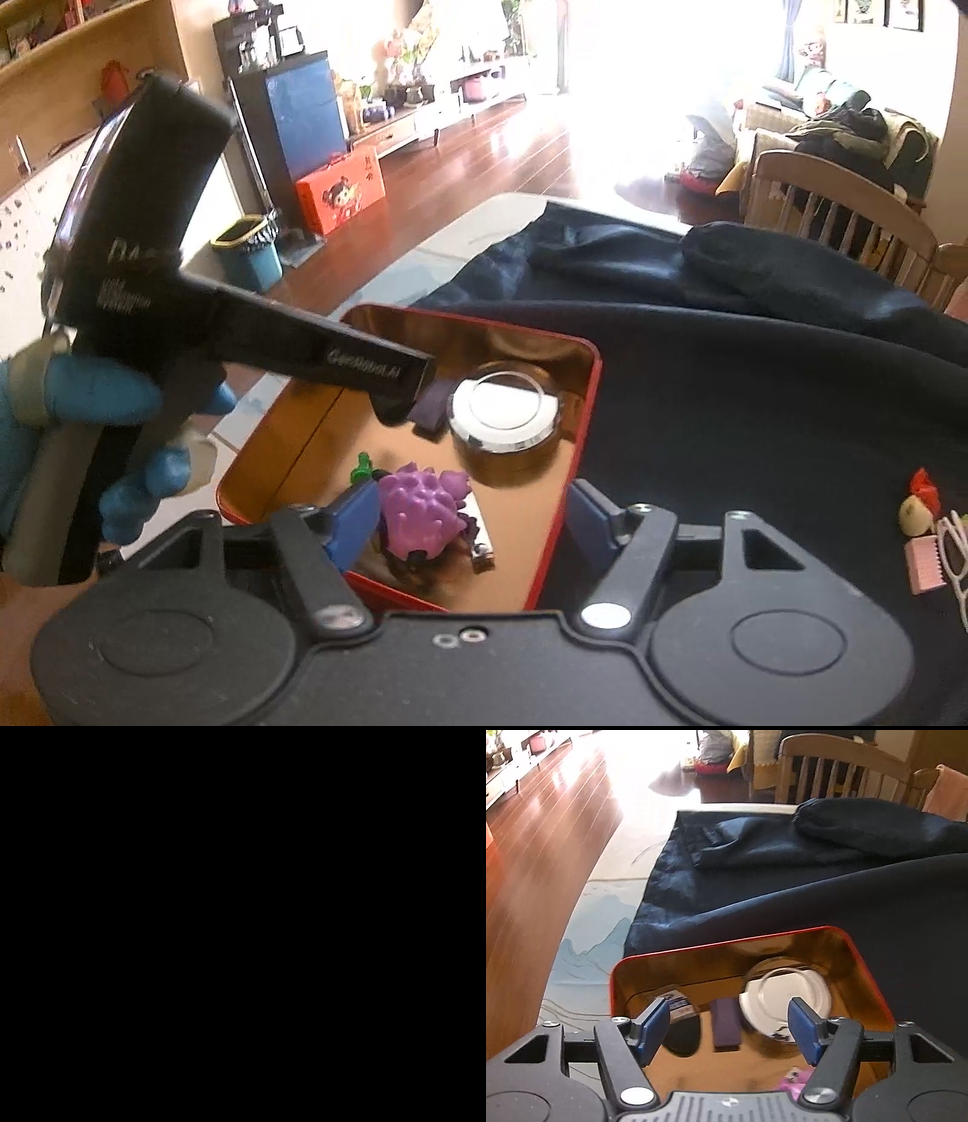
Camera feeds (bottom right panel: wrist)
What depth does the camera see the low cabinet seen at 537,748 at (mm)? Approximately 2373 mm.
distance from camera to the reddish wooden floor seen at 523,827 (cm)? Approximately 178.1 cm.
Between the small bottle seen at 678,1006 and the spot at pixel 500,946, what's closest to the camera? The small bottle seen at 678,1006.
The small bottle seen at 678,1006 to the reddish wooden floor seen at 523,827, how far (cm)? Approximately 222.1 cm.
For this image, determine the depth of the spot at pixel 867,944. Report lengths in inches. Approximately 11.6 in.
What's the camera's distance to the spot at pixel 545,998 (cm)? Approximately 23.9 cm.
